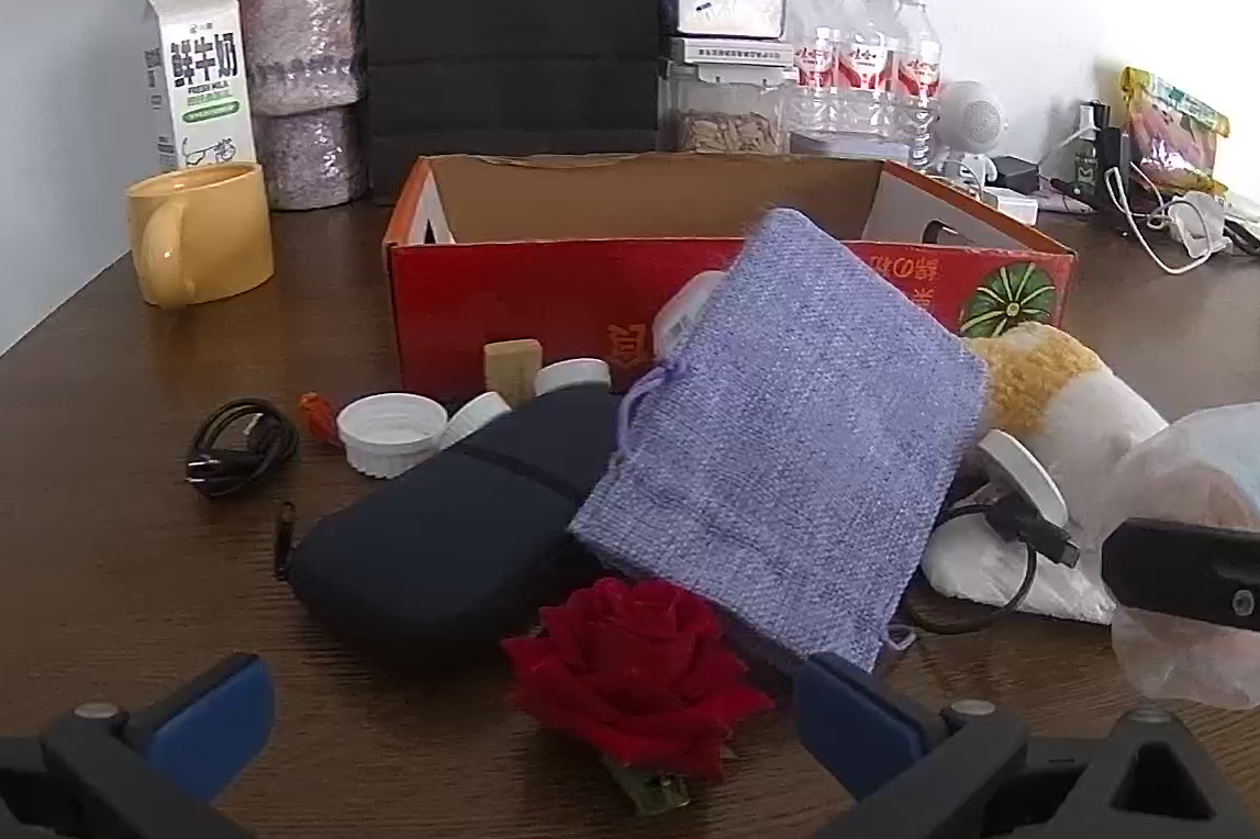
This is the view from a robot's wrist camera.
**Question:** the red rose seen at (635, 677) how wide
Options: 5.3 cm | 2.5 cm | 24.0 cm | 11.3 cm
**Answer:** 5.3 cm

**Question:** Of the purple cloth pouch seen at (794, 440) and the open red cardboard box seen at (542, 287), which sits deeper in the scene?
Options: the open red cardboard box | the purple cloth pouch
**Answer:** the open red cardboard box

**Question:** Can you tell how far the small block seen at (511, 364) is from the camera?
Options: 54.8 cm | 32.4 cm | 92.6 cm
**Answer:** 32.4 cm

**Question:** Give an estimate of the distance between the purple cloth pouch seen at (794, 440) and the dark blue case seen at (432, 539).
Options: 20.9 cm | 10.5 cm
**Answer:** 10.5 cm

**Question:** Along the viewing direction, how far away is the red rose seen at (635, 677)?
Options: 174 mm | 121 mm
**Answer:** 174 mm

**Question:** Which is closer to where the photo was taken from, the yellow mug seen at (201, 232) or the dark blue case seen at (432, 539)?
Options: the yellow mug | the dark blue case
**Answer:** the dark blue case

